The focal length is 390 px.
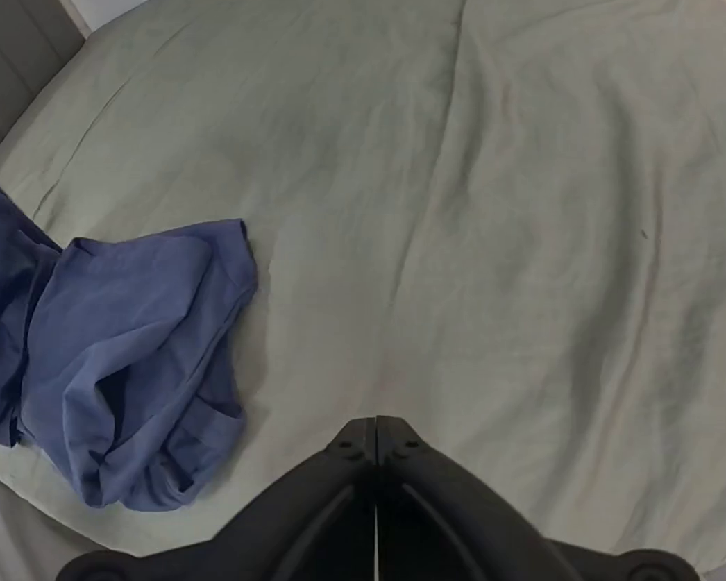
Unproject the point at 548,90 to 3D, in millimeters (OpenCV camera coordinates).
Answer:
(144, -153, 257)

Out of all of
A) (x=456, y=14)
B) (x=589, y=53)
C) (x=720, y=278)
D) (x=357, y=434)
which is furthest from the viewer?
(x=456, y=14)

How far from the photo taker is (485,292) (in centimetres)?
20.1

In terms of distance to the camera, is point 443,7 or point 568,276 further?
point 443,7

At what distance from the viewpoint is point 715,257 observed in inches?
6.75

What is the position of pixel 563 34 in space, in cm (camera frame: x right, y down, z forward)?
(18.9, -23.9, 28.7)

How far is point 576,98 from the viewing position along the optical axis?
0.810 feet

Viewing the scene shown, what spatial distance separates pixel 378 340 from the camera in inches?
8.05

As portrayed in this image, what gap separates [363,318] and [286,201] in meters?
0.107

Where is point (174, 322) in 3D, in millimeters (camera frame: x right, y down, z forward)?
(-114, 21, 223)

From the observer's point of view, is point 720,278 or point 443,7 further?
point 443,7

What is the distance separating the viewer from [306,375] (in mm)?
206

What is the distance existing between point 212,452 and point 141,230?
0.205 meters

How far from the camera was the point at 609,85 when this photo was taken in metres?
0.247

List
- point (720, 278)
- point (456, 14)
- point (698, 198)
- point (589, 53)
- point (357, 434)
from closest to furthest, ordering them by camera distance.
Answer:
point (357, 434) < point (720, 278) < point (698, 198) < point (589, 53) < point (456, 14)

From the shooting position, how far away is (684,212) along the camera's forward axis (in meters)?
0.188

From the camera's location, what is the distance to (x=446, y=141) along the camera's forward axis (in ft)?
0.831

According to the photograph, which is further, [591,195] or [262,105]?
[262,105]

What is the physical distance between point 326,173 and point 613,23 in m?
0.337

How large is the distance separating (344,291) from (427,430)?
0.089m

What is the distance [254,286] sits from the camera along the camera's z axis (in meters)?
0.235

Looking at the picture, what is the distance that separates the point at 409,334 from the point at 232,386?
0.101 meters

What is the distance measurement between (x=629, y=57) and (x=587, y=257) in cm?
22.9
